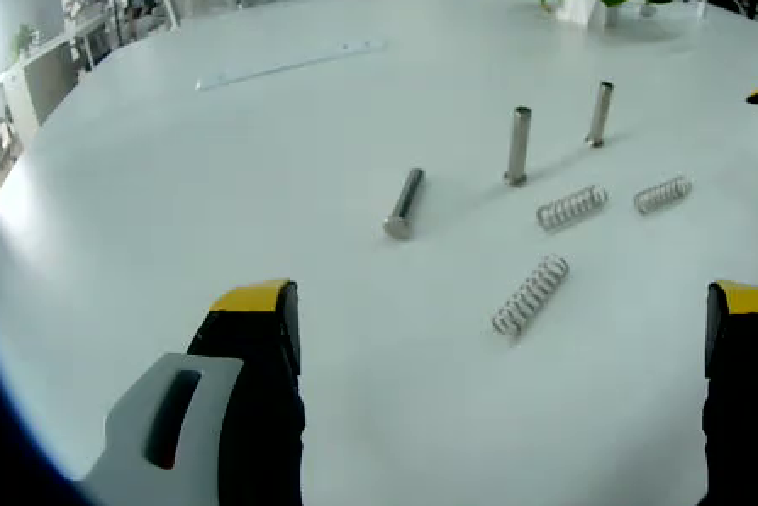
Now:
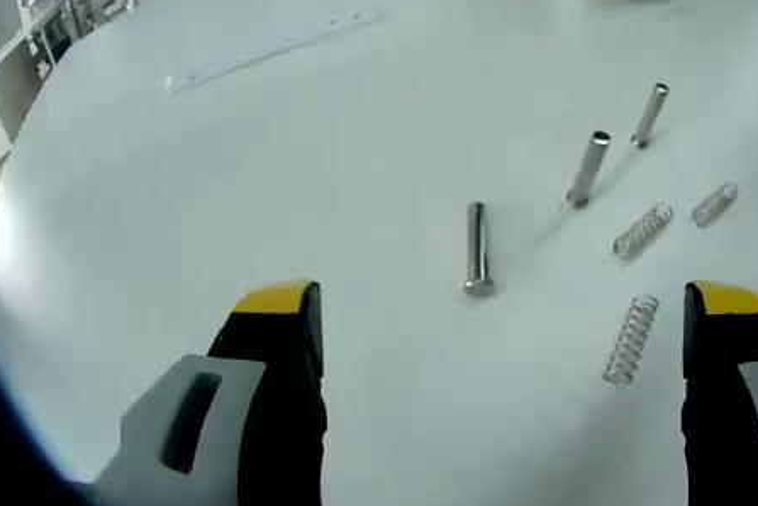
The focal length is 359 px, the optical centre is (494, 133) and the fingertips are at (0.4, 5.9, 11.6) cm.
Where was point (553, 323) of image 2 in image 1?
[459, 269]
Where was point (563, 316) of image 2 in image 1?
[471, 265]
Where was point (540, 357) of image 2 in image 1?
[437, 294]
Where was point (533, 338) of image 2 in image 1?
[435, 278]
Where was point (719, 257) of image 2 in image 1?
[658, 240]
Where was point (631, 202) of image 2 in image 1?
[570, 186]
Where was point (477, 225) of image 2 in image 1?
[413, 186]
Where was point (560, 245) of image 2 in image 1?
[488, 212]
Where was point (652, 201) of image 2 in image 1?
[588, 184]
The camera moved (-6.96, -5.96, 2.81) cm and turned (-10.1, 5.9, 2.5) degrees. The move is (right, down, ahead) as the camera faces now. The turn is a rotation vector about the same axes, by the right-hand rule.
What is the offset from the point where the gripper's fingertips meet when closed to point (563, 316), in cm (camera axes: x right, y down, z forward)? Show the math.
In image 1: (471, 265)
Lens distortion: too large to triangulate
Depth ≈ 17.8 cm
Right of the camera ≈ 3.8 cm
Down from the camera ≈ 10.1 cm
Offset = (right, down, depth) - fingertips = (3.8, 10.1, 17.8) - (0.4, 5.9, 11.6) = (3.4, 4.2, 6.2) cm
Between the fingers? no
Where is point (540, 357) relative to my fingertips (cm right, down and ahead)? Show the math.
In image 1: (437, 294)
Lens distortion: too large to triangulate
Depth ≈ 15.9 cm
Right of the camera ≈ 2.4 cm
Down from the camera ≈ 11.6 cm
Offset = (right, down, depth) - fingertips = (2.4, 11.6, 15.9) - (0.4, 5.9, 11.6) = (2.0, 5.7, 4.3) cm
Between the fingers? no
